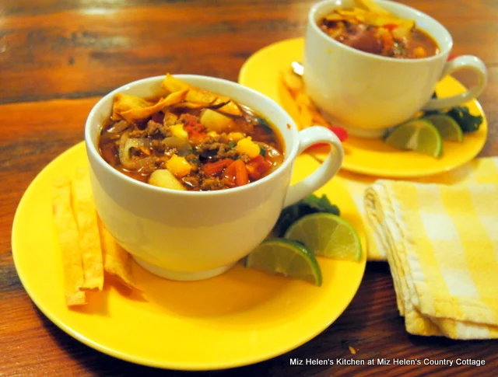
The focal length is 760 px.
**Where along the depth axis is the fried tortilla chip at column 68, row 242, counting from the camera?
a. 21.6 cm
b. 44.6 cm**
b

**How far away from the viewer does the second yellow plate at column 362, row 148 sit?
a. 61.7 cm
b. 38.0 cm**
a

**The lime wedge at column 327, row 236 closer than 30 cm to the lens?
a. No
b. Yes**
a

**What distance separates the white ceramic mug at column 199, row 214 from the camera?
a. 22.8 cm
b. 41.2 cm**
b

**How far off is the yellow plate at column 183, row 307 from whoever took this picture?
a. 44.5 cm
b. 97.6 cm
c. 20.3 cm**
a

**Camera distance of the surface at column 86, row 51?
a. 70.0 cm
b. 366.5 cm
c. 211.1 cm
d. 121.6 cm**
a

